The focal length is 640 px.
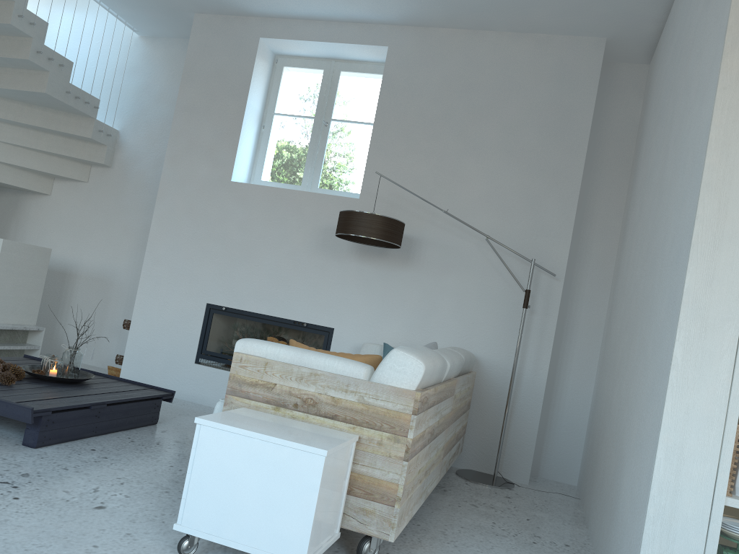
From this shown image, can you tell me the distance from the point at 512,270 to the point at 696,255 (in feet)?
8.05

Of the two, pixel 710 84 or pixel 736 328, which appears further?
pixel 710 84

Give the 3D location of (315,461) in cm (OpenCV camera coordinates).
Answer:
(-18, 58, 212)

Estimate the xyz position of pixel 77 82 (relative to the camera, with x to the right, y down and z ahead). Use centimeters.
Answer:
(-293, -203, 641)

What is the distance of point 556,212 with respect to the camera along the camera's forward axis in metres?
4.57

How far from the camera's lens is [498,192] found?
469 cm

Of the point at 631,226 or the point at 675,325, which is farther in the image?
the point at 631,226

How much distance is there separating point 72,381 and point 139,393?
15.7 inches

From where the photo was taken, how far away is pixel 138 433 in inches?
151

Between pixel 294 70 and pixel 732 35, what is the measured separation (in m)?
4.00

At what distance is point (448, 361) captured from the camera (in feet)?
10.5

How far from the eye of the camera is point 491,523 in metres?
3.37

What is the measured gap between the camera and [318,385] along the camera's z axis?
2.54m

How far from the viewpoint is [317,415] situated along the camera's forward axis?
8.31 ft

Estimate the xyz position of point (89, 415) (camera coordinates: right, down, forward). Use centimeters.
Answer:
(-153, 71, 350)

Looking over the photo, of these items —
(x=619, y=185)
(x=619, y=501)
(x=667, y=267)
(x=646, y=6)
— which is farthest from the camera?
(x=619, y=185)

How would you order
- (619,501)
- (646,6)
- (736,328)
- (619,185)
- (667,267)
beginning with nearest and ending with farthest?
(736,328)
(667,267)
(619,501)
(646,6)
(619,185)

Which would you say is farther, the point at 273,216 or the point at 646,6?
the point at 273,216

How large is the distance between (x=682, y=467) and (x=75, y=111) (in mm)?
5621

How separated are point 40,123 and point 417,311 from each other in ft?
12.7

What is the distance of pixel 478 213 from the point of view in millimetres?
4716

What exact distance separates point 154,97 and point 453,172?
3.17 m

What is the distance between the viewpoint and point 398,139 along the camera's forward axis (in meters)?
4.93
